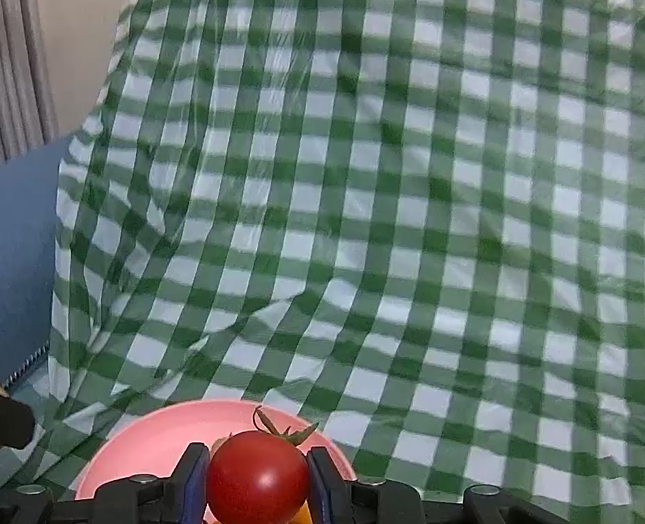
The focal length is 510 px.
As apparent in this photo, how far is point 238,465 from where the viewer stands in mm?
121

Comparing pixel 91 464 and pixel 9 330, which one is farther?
pixel 9 330

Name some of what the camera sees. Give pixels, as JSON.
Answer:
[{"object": "plate", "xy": [134, 461]}]

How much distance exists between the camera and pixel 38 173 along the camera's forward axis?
47.6cm

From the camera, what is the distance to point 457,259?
551mm

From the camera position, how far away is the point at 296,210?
598mm

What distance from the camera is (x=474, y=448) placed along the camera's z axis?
396 mm

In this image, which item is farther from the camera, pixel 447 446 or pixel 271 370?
pixel 271 370

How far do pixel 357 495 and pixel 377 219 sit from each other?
0.494m

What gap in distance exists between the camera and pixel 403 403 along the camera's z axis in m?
0.439

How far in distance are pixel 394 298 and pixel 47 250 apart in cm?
35.7

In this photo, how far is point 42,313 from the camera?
0.414 metres

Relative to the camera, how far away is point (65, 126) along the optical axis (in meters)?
1.016

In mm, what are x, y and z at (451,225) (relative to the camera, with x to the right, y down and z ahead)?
(142, -42, 554)

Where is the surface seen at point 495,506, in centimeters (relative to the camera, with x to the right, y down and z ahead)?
(3.3, 4.3, 8.3)

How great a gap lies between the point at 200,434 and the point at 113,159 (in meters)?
0.329

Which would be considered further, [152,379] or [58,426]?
[152,379]

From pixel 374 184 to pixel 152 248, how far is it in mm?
261
